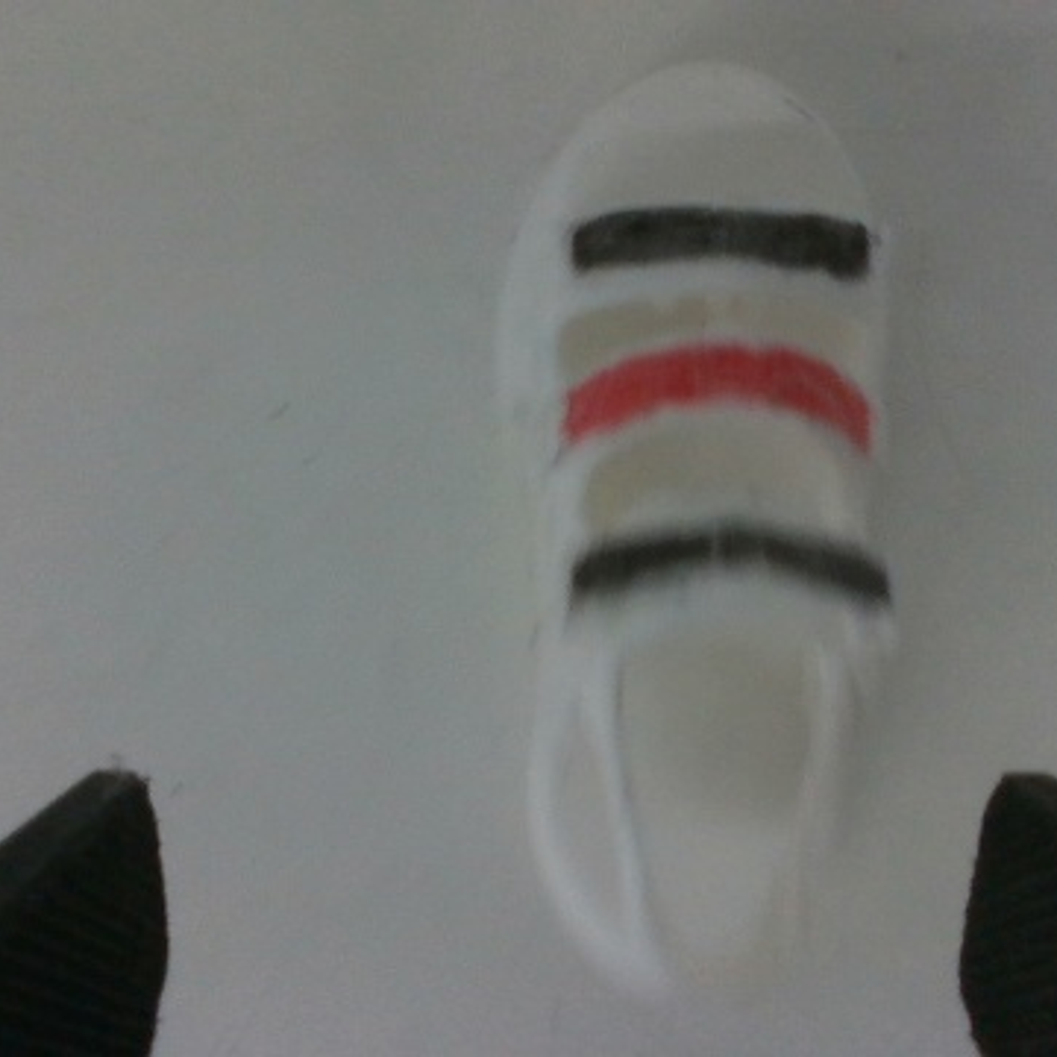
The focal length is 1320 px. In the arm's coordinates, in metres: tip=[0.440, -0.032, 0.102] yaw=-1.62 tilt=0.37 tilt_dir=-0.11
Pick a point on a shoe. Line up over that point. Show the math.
Shoe: pixel (706, 529)
Going straight down, the gripper lands at: (516, 750)
Offset right in the image: about 0.021 m
Offset up in the image: about 0.033 m
Image right, in the arm's axes = (cos(yaw), sin(yaw)) = (cos(-1.62), sin(-1.62)) = (-0.049, -0.999)
Image up, in the arm's axes = (-sin(yaw), cos(yaw)) = (0.999, -0.049)
Move = offset right * image right + offset up * image up = 0.021 * (-0.049, -0.999) + 0.033 * (0.999, -0.049) = (0.032, -0.023) m
Target = tip + move = (0.440, -0.032) + (0.032, -0.023) = (0.472, -0.055) m
Length of the move = sqrt(0.032^2 + (-0.023)^2) = 0.039 m
Lined up before moving (within 0.02 m)? 0.039 >= 0.02, so no
